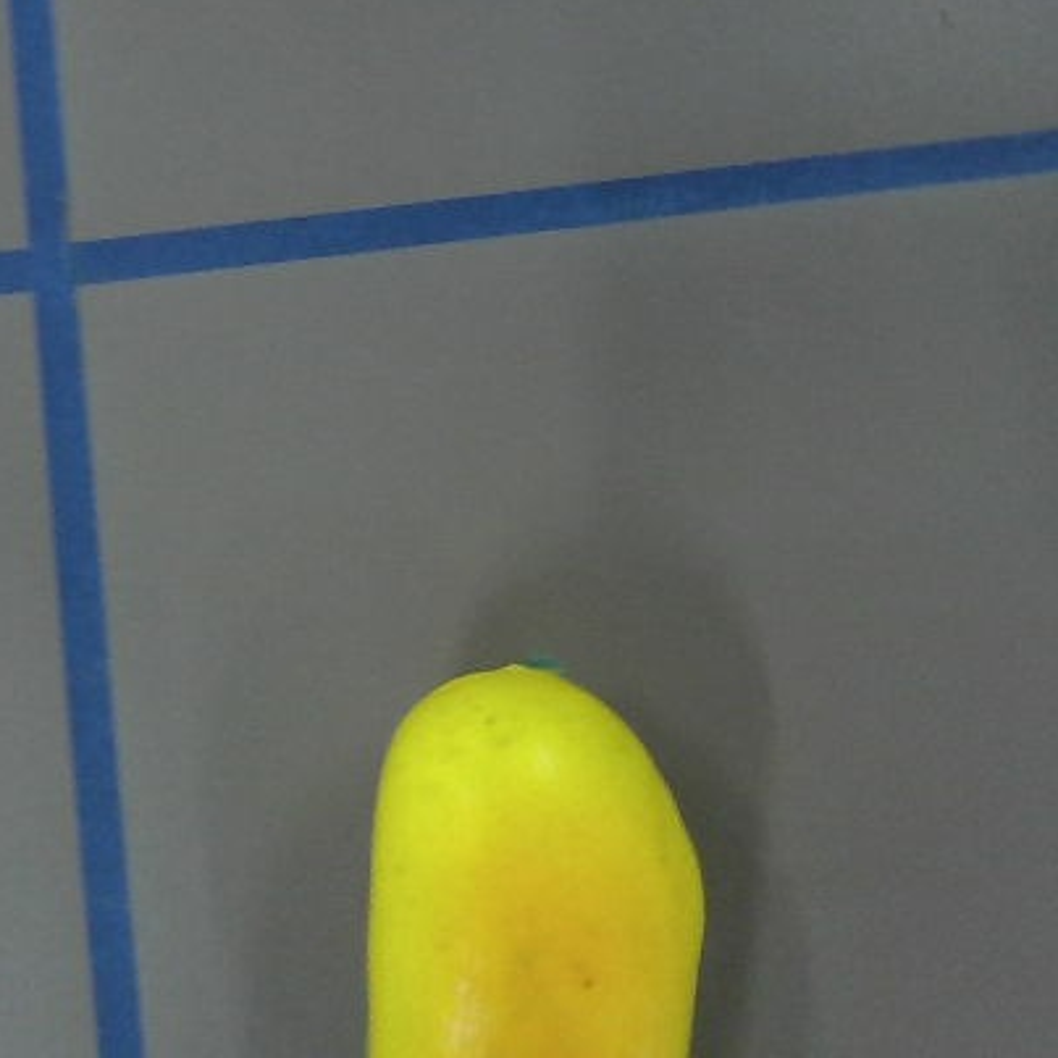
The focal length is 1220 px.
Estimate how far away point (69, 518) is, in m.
0.272
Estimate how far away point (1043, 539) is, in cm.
27.1
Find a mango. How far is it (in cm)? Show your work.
Location: (534, 899)
Edge pixels: (374, 861), (697, 861)
Span in the image = 697 - 374 = 323 px
Real span: about 6.1 cm
Distance from the camera = focal length * real span / span in the image = 1220 * 6.1 / 323 = 23.0 cm
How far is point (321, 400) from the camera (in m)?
0.273
